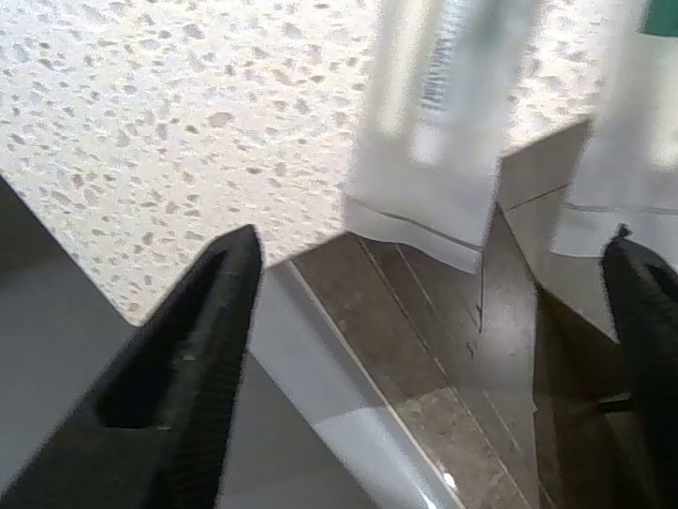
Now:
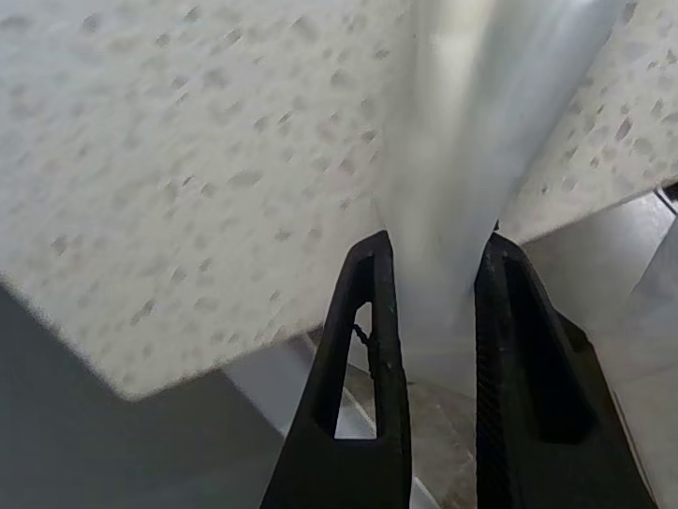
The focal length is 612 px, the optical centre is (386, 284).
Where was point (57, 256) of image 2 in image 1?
[76, 190]
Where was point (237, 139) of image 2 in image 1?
[212, 83]
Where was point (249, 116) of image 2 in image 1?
[220, 63]
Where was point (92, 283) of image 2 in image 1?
[102, 215]
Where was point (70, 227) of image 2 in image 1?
[85, 164]
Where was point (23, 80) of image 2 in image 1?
[49, 36]
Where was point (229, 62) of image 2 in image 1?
[203, 17]
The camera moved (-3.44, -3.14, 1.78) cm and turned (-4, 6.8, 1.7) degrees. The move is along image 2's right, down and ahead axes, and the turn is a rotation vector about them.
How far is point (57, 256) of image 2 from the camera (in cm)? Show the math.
Match in image 1: (76, 190)
Lens distortion: small
Without the rotation = (76, 190) rotated by (4, -6.8, -1.7) degrees = (-30, 148)
Parallax in y = 148 - 256 = -108 px
Pixels from centre = 148 - 284 = -136 px
Depth = (focal length · move down - pixels from centre · move ahead) / parallax = (612 · (-3.14) - (-136) · 1.78) / (-108) = (-1921.68 - (-242.08)) / (-108) = -1679.6 / (-108) = 15.6 cm
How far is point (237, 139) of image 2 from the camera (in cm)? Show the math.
Match in image 1: (212, 83)
Lens distortion: small
Without the rotation = (212, 83) rotated by (4, -6.8, -1.7) degrees = (117, 31)
Parallax in x = 117 - 237 = -120 px
Pixels from centre = 117 - 386 = -269 px
Depth = (focal length · move right - pixels from centre · move ahead) / parallax = (612 · (-3.44) - (-269) · 1.78) / (-120) = (-2105.28 - (-478.82)) / (-120) = -1626.46 / (-120) = 13.6 cm
